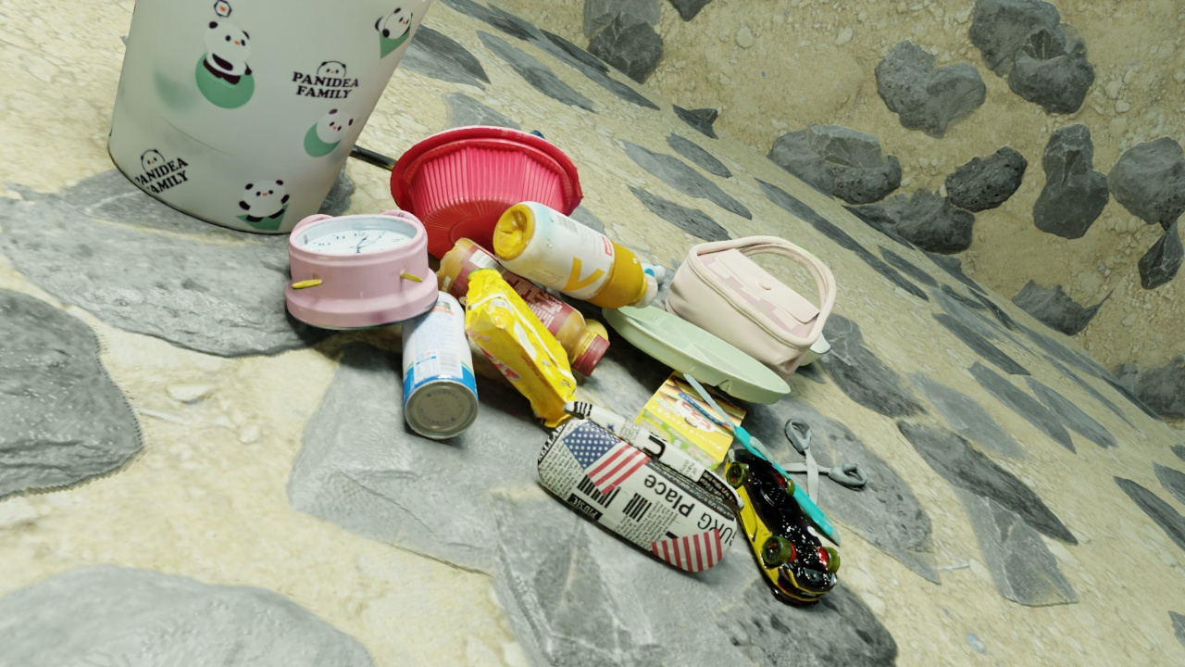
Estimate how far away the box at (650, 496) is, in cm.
65.5
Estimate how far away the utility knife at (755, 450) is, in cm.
81.7
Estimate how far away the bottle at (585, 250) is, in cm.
82.3
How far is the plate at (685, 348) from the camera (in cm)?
93.6
